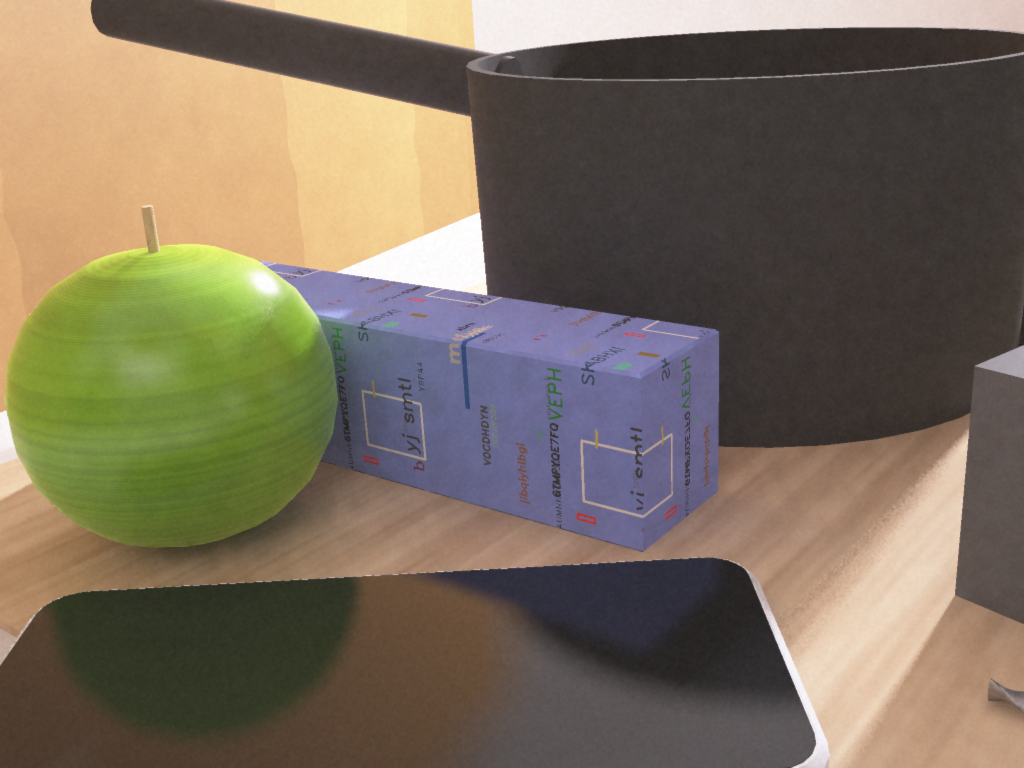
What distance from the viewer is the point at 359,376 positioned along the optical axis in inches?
11.55

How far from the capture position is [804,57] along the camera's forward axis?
423 millimetres

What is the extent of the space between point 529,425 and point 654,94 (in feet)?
0.283

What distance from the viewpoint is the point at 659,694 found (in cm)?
19.4

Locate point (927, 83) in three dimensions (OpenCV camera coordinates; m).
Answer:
(0.099, -0.071, 0.276)

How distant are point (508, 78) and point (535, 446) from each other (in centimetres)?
10.6

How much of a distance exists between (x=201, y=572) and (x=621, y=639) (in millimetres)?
102

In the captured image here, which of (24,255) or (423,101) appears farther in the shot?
(24,255)

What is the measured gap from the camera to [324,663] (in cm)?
20.8

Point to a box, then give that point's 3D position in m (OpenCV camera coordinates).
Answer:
[521,403], at (0.002, 0.004, 0.264)

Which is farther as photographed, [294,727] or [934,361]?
[934,361]

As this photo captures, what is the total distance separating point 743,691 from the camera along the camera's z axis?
0.634ft

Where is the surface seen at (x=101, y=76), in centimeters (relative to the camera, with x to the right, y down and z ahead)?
(-22.3, -16.7, 63.3)

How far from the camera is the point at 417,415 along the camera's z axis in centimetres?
28.5

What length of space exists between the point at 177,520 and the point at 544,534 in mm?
81

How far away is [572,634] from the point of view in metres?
0.212

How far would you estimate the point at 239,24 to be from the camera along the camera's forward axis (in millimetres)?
416

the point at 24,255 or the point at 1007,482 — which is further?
the point at 24,255
